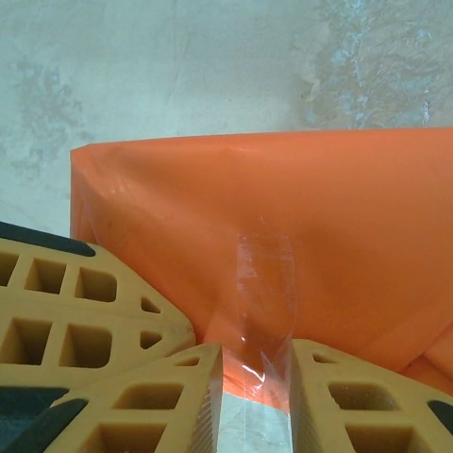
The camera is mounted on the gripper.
Work out how far the gripper fingertips are from the paper located at (360, 217). (Unit: inches)
1.7 inches
